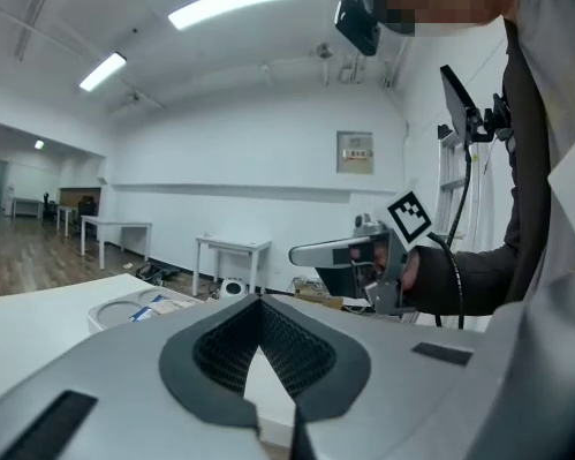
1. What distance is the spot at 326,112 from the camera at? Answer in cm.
200.4
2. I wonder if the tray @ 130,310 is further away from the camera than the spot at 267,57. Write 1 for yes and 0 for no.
0
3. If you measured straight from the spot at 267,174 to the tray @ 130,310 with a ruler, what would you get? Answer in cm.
211.7
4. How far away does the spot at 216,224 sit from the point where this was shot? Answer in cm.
240.0
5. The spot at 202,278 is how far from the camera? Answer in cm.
240.9
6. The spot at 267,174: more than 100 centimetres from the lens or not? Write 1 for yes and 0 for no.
1
